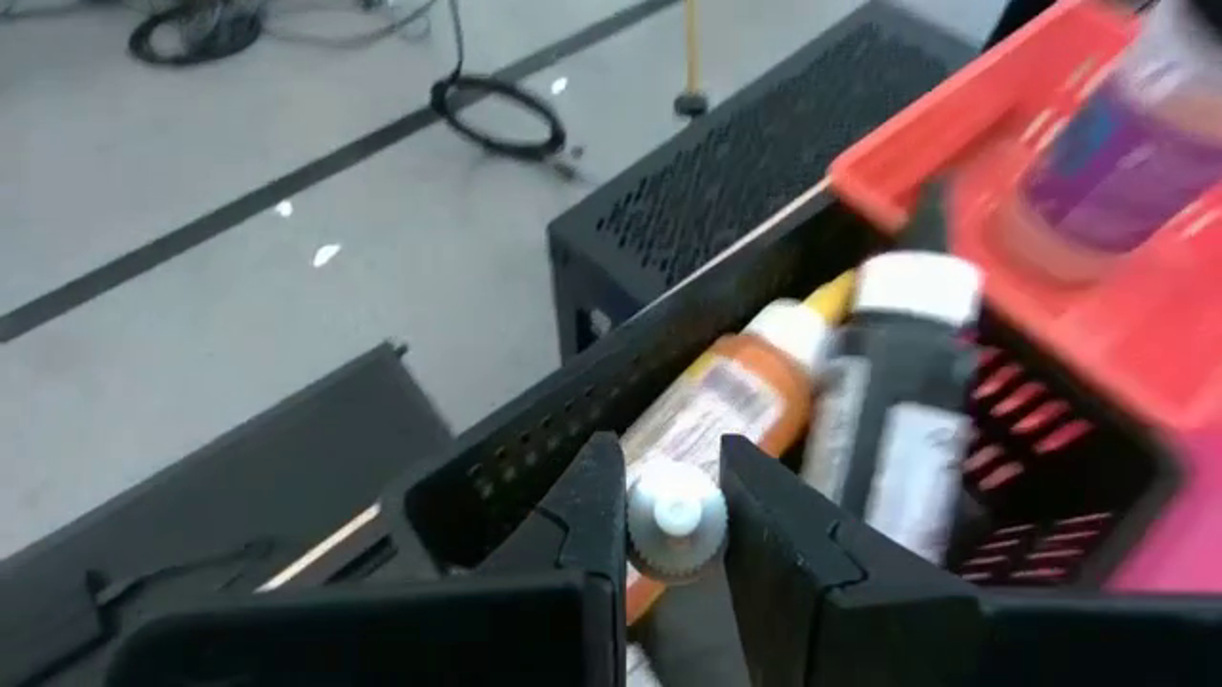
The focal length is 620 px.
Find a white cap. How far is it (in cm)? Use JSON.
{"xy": [923, 285], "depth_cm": 14.9}
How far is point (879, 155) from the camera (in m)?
0.191
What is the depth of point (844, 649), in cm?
5.5
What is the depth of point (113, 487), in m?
1.004
